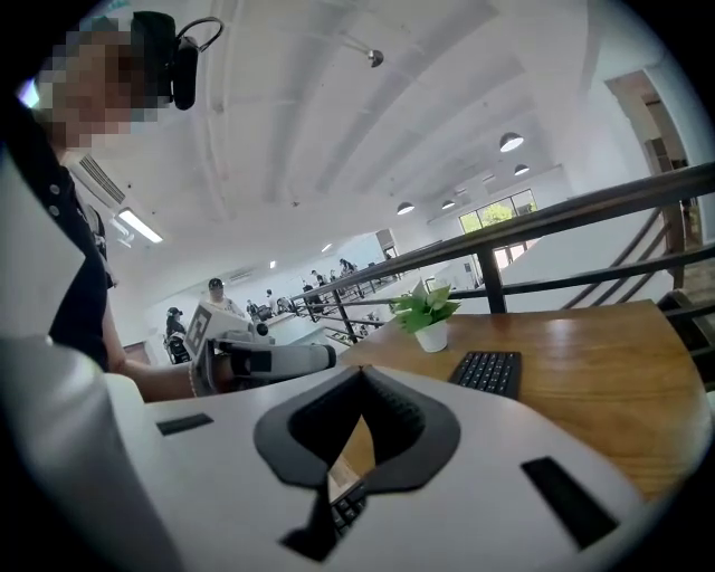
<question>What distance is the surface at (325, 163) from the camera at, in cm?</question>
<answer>326.7 centimeters</answer>
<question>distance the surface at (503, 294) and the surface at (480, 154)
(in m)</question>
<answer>5.833 meters</answer>
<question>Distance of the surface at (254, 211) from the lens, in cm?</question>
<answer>342.6 centimeters</answer>
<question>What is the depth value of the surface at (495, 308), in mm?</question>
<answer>533 millimeters</answer>
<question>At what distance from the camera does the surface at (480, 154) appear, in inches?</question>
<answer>145.1 inches</answer>
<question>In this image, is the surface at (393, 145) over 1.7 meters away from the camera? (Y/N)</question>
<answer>Y</answer>
